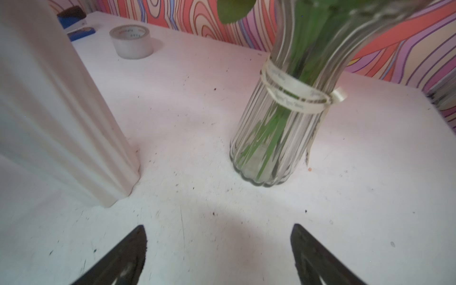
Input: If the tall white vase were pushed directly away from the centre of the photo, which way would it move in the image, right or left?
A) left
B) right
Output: A
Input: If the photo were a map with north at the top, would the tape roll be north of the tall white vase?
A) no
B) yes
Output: B
